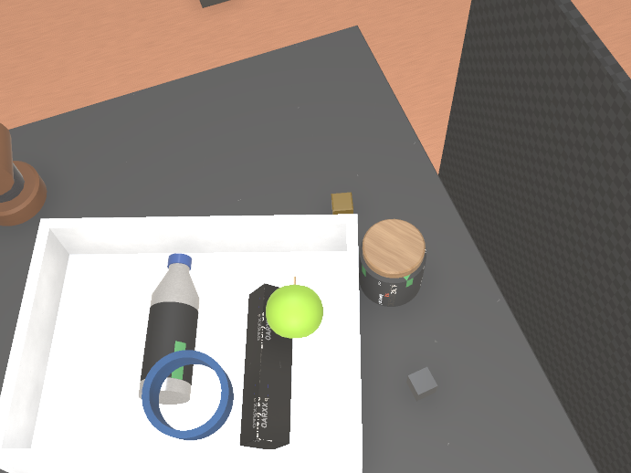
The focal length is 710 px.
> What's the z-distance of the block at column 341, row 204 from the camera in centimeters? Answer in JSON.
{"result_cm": 94.0}
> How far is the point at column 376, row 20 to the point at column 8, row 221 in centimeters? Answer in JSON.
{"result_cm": 131.8}
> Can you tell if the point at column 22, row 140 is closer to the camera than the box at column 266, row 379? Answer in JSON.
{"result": false}
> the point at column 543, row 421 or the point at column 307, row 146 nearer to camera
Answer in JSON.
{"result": "point at column 543, row 421"}
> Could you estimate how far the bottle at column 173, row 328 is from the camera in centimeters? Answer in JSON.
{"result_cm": 82.9}
